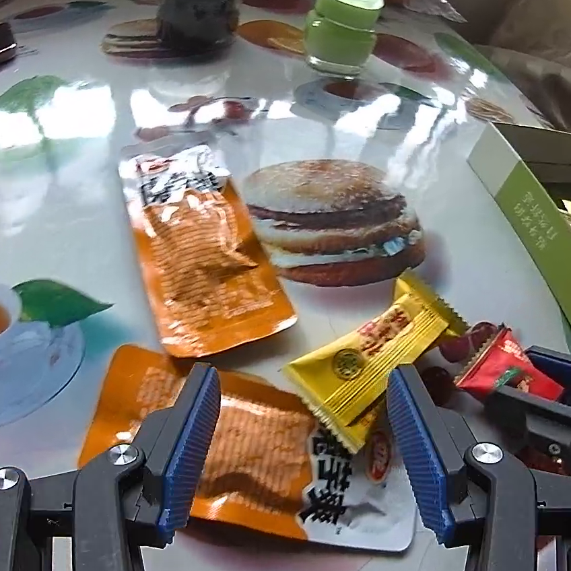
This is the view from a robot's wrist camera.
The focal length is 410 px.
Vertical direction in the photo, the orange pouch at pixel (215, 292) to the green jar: up.
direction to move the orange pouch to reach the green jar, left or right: right
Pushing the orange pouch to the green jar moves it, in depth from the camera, farther
